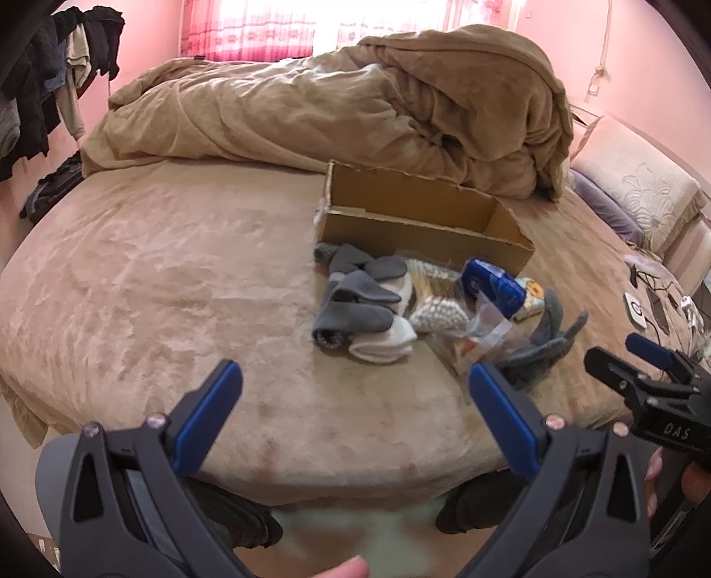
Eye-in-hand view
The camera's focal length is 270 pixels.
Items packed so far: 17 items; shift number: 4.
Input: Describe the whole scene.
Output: A bedroom with pink walls has a large bed covered in a tan blanket, with a bunched-up brown comforter at the back. Grey and white fabric items, a clear bag, a bundle of cotton swabs and a blue packet lie beside a cardboard box on the bed. Dark gripper jaws with blue pads reach in from the bottom and right, and clothes hang on the left.
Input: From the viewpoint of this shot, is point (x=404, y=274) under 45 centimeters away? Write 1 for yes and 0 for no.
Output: 1
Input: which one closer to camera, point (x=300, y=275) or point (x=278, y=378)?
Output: point (x=278, y=378)
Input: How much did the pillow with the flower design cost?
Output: Can't tell from the photo.
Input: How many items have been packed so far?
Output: 17 items.
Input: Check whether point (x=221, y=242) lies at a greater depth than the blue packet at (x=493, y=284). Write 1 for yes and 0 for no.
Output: 1
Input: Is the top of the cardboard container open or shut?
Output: Open.
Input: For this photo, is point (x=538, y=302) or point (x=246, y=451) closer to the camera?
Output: point (x=246, y=451)
